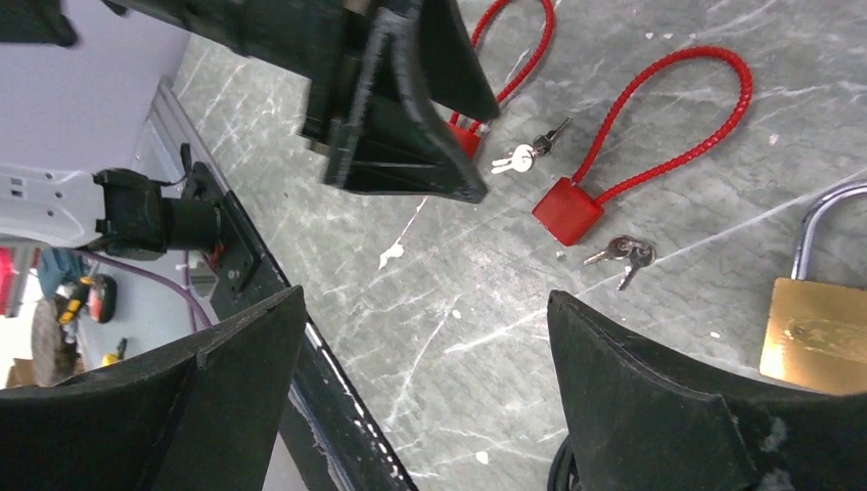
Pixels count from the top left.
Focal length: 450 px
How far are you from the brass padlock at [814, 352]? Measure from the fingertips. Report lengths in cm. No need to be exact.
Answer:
About 19 centimeters straight-line.
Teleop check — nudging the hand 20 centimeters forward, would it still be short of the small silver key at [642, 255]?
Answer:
no
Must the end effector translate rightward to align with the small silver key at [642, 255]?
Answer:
yes
